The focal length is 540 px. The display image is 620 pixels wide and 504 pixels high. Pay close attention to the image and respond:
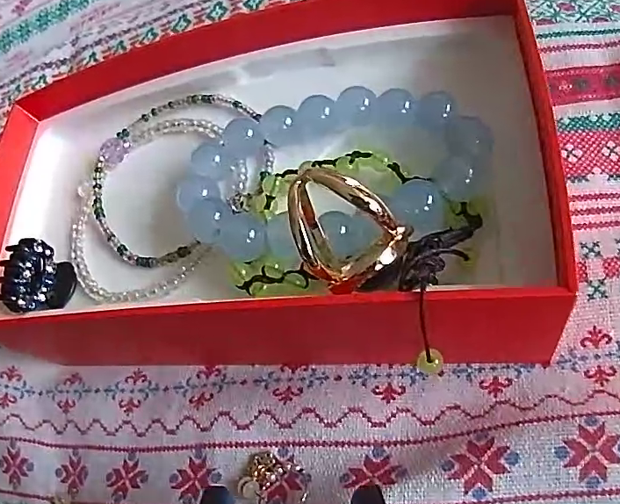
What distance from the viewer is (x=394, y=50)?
0.14m

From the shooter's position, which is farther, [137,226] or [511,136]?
[137,226]

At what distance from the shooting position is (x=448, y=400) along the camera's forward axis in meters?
0.14

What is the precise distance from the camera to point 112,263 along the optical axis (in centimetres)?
15.6

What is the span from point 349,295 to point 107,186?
10.3 centimetres

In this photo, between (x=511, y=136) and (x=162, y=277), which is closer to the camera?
(x=511, y=136)

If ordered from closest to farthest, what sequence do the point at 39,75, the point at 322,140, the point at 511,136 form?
the point at 511,136, the point at 322,140, the point at 39,75

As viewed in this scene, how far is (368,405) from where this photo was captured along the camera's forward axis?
0.14m

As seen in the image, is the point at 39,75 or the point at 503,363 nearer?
the point at 503,363

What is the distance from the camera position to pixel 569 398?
4.95 inches

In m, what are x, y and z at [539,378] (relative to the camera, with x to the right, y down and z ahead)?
(0.062, 0.032, 0.134)

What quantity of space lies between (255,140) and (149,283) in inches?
1.94

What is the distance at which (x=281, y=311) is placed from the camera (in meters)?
0.11

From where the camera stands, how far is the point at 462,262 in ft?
0.38

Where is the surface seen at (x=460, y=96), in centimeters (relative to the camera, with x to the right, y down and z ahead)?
(3.8, -4.2, 13.3)

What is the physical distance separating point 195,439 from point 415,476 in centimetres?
7.0

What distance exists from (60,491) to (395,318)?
0.14m

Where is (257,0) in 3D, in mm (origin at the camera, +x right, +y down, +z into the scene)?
(-21, -110, 216)

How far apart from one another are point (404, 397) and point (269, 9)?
0.12 metres

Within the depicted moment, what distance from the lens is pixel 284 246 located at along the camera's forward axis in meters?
0.13

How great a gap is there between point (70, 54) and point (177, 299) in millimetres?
196

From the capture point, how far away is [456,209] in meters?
0.12

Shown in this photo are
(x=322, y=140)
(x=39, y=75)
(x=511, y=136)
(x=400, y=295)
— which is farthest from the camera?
(x=39, y=75)
